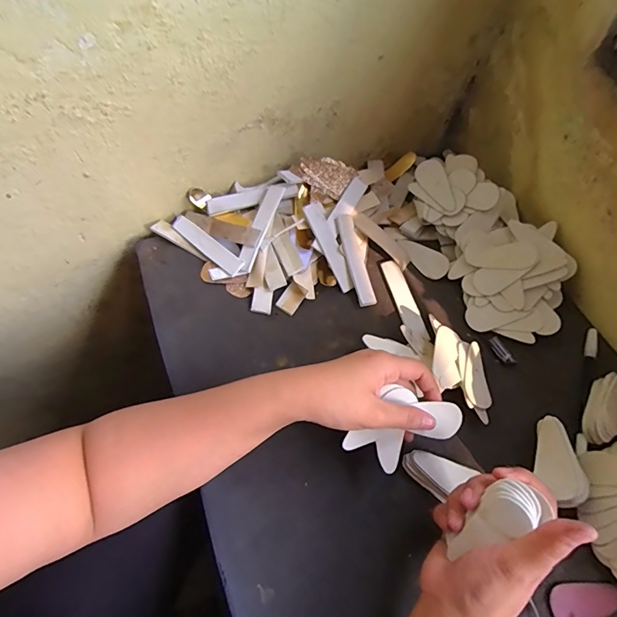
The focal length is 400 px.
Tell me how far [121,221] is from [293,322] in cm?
23.2

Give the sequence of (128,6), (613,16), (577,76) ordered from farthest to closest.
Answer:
(577,76)
(613,16)
(128,6)

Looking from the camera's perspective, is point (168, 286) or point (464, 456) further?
point (168, 286)

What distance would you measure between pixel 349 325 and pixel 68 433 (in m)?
0.282

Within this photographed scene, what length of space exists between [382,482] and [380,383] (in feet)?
0.331

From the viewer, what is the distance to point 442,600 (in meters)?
0.269

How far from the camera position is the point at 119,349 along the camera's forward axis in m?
0.690

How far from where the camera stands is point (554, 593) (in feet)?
1.090

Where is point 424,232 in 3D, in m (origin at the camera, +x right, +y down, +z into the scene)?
(0.144, -0.096, 0.506)

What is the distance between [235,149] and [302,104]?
0.288ft

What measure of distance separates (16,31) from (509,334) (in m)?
0.506

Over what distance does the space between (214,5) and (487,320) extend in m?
0.394

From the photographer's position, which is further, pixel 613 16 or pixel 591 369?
pixel 591 369

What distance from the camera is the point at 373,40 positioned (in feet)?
1.358

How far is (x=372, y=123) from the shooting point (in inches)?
19.81

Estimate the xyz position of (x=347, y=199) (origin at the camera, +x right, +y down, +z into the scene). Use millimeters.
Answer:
(47, -129, 479)

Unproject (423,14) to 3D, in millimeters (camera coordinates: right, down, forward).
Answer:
(116, -298, 410)

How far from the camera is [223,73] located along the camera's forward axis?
375 millimetres

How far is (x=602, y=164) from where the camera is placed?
0.393m

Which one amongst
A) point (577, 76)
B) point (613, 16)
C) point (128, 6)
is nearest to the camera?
point (128, 6)

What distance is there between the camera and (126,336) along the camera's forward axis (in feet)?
2.214

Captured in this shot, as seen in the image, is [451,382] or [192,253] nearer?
[451,382]

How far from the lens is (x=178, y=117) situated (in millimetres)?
395
